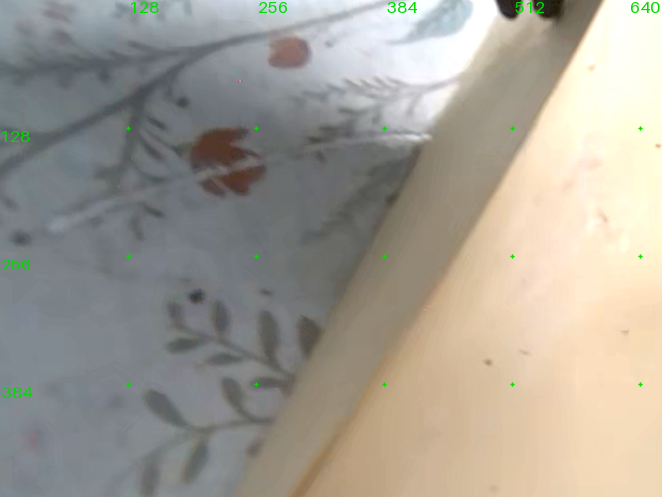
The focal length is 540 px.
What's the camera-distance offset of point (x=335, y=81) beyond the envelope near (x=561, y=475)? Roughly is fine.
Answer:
2 centimeters
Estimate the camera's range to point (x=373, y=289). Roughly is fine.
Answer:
10 centimeters
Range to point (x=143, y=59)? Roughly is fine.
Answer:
11 centimeters
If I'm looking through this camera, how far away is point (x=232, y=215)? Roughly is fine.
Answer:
11 centimeters
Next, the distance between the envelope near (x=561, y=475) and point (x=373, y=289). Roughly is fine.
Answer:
5 centimeters
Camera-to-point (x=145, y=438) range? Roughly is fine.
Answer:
9 centimeters
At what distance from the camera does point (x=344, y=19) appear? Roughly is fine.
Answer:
12 centimeters
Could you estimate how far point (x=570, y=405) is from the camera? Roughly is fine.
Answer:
10 centimeters
